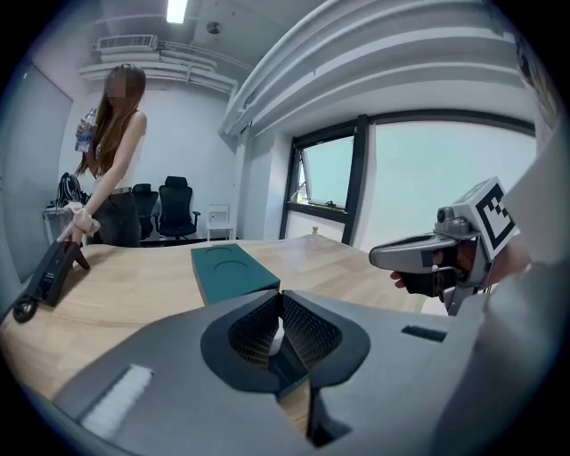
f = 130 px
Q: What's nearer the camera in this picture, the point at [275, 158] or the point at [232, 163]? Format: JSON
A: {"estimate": "point at [275, 158]"}
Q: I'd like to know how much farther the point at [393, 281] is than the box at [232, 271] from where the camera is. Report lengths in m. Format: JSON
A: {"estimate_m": 0.12}
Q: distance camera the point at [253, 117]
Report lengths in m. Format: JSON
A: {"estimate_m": 1.40}
